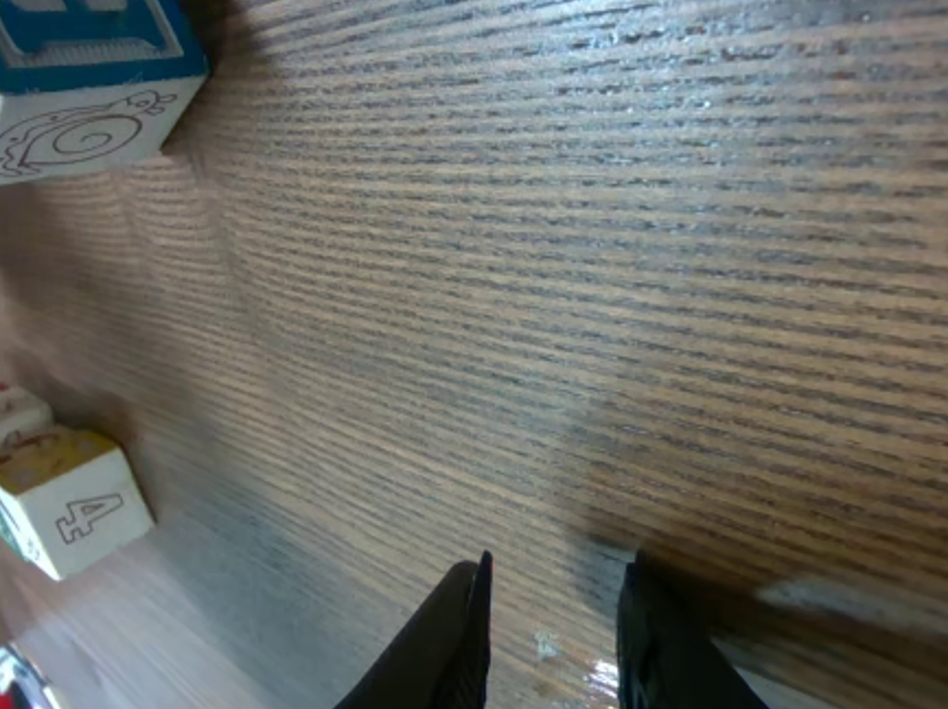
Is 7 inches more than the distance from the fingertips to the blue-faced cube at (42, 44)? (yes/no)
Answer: Yes
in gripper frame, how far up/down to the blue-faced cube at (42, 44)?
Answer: 2.7 inches up
